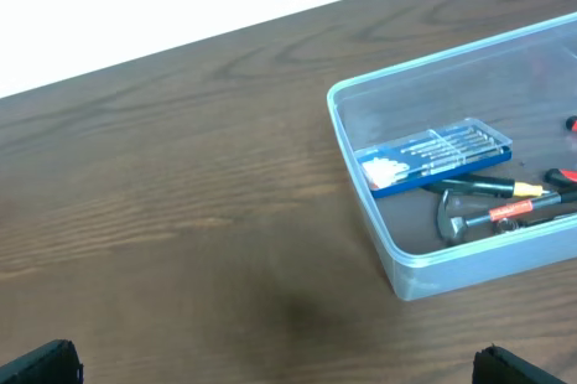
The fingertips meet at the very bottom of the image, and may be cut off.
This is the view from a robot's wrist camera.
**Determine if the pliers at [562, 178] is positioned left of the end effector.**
no

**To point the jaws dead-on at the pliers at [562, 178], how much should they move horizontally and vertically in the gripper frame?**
right: 25.3 cm, down: 4.9 cm

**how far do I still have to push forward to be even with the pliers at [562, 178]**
26.6 cm

